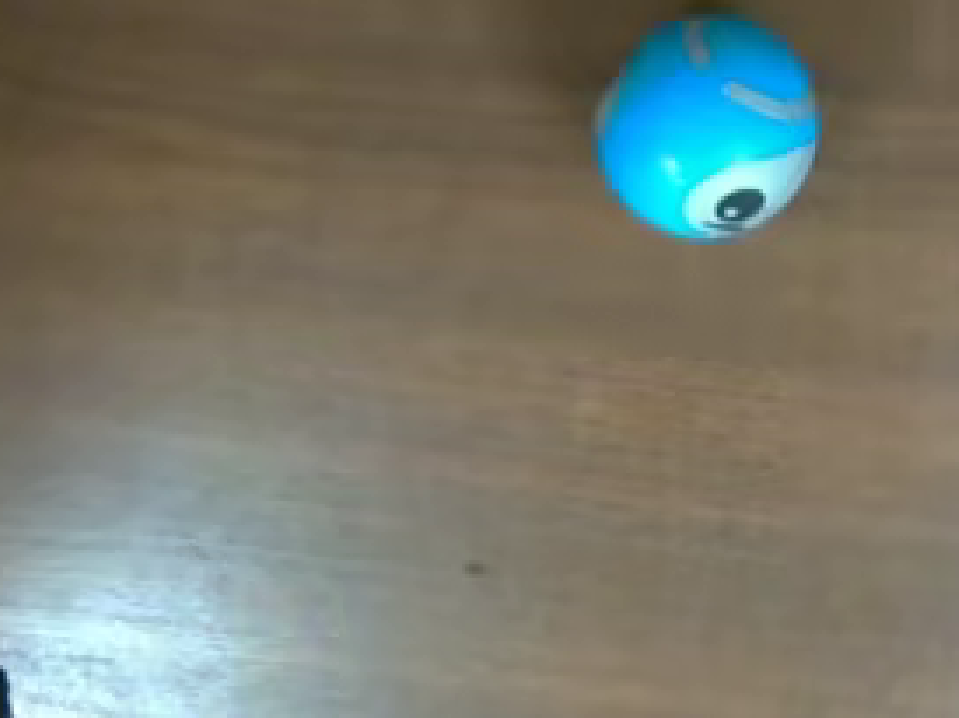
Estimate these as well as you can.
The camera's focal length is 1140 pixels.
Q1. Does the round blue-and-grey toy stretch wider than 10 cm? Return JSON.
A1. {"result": false}

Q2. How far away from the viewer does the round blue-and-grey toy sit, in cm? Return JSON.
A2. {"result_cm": 28.6}

